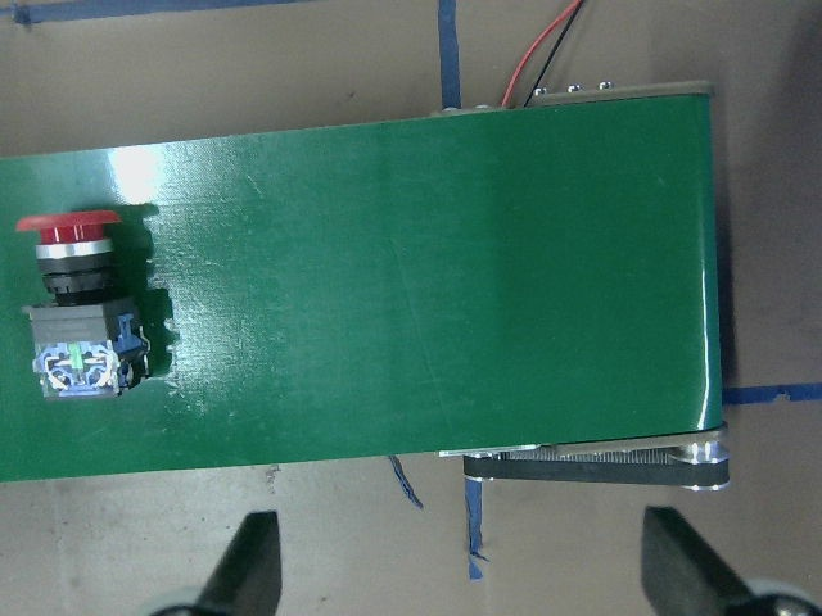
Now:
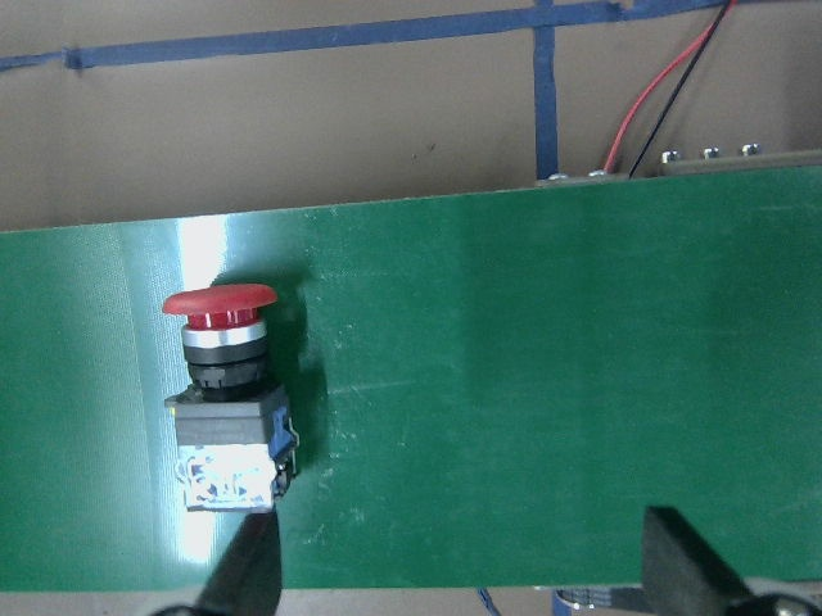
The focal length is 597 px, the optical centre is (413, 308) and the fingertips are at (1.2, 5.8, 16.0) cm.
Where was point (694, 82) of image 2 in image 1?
[574, 36]
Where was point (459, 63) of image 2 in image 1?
[374, 21]
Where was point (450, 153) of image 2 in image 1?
[367, 99]
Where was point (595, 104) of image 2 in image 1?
[492, 56]
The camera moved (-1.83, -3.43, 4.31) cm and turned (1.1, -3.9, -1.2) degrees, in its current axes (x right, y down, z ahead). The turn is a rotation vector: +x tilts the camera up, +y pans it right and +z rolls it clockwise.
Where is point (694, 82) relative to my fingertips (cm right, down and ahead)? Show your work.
Same point in image 1: (574, 36)
Lens distortion: small
Without the rotation = (574, 36) rotated by (-1.1, 3.9, 1.2) degrees = (623, 48)
Disparity in x = 623 - 694 = -71 px
Pixels from centre = 623 - 413 = 210 px
Depth = (focal length · move right - pixels from centre · move ahead) / disparity = (597 · (-1.83) - 210 · 4.31) / (-71) = (-1092.51 - 905.1) / (-71) = -1997.61 / (-71) = 28.1 cm
Right of the camera = (x - centre x) · depth / focal length = (694 - 413) · 28.1 / 597 = 13.2 cm
Down from the camera = (y - centre y) · depth / focal length = (82 - 308) · 28.1 / 597 = -10.6 cm
Offset = (right, down, depth) - fingertips = (13.2, -10.6, 28.1) - (1.2, 5.8, 16.0) = (12.0, -16.4, 12.1) cm
Between the fingers? no
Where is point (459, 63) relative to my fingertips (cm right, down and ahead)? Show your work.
Same point in image 1: (374, 21)
Lens distortion: small
Without the rotation = (374, 21) rotated by (-1.1, 3.9, 1.2) degrees = (421, 35)
Disparity in x = 421 - 459 = -38 px
Pixels from centre = 421 - 413 = 8 px
Depth = (focal length · move right - pixels from centre · move ahead) / disparity = (597 · (-1.83) - 8 · 4.31) / (-38) = (-1092.51 - 34.48) / (-38) = -1126.99 / (-38) = 29.7 cm
Right of the camera = (x - centre x) · depth / focal length = (459 - 413) · 29.7 / 597 = 2.3 cm
Down from the camera = (y - centre y) · depth / focal length = (63 - 308) · 29.7 / 597 = -12.2 cm
Offset = (right, down, depth) - fingertips = (2.3, -12.2, 29.7) - (1.2, 5.8, 16.0) = (1.1, -18.0, 13.7) cm
Between the fingers? no
